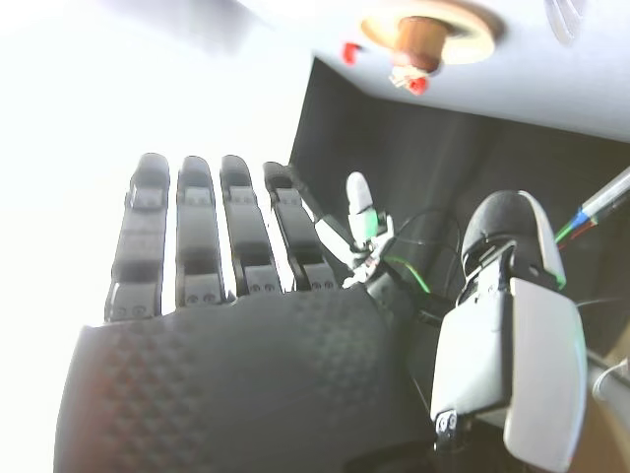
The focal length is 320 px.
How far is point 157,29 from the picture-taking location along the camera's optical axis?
13.85 inches

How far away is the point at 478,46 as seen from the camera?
0.304 meters

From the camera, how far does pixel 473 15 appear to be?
260 millimetres

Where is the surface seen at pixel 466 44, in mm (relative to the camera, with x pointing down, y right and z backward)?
(-214, 153, -311)

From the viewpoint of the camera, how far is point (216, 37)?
40.6 cm

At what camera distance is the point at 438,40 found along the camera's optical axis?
294 mm

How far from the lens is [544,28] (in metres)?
0.264

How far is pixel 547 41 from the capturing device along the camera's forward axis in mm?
289

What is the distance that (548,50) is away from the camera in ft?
1.010

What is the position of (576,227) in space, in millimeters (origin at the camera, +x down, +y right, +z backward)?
(-40, 389, -453)

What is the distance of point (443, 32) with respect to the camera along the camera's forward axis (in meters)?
0.294

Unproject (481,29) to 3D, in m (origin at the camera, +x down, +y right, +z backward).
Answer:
(-0.203, 0.149, -0.271)
